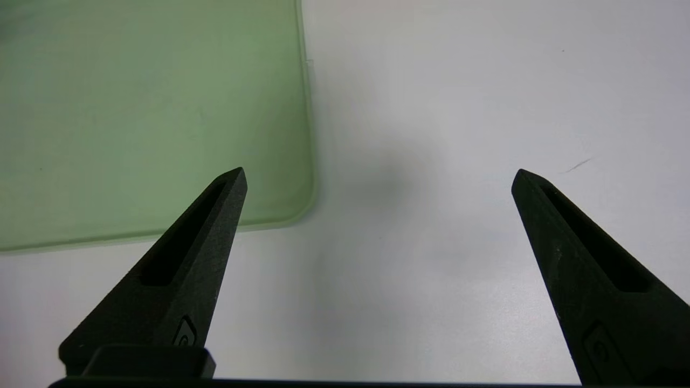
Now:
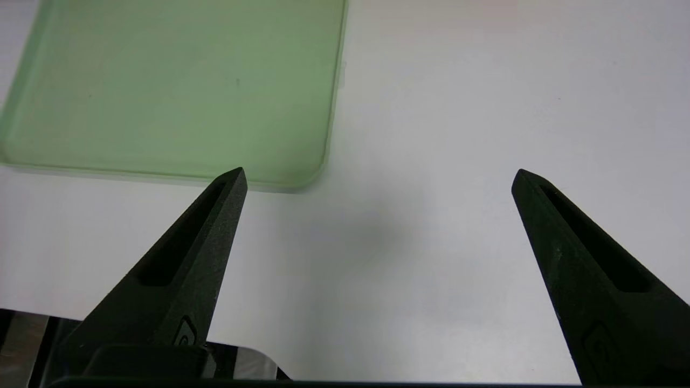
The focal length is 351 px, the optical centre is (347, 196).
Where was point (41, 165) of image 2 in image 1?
[27, 245]
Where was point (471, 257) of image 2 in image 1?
[498, 262]
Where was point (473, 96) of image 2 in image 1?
[467, 70]
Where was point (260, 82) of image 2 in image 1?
[223, 106]
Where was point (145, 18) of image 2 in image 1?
[80, 56]
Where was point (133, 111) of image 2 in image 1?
[100, 168]
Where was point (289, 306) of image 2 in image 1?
[314, 346]
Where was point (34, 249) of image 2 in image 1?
[49, 332]
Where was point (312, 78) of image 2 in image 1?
[279, 89]
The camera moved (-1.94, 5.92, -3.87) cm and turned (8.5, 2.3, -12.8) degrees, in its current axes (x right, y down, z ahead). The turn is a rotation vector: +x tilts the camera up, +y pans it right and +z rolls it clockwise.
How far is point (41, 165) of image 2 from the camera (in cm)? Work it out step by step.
Match in image 1: (27, 245)
Lens distortion: small
With the camera's turn undone = (27, 245) rotated by (-8.5, -2.3, 12.8) degrees = (-15, 223)
Parallax in y = 223 - 165 = 58 px
Pixels from centre = 223 - 196 = 27 px
Depth = (focal length * move down - pixels from centre * move ahead) / parallax = (351 * 5.92 - 27 * (-3.87)) / 58 = (2077.92 - (-104.49)) / 58 = 2182.41 / 58 = 37.6 cm
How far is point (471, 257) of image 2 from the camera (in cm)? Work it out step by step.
Match in image 1: (498, 262)
Lens distortion: small
With the camera's turn undone = (498, 262) rotated by (-8.5, -2.3, 12.8) degrees = (464, 348)
Parallax in y = 348 - 257 = 91 px
Pixels from centre = 348 - 196 = 152 px
Depth = (focal length * move down - pixels from centre * move ahead) / parallax = (351 * 5.92 - 152 * (-3.87)) / 91 = (2077.92 - (-588.24)) / 91 = 2666.16 / 91 = 29.3 cm
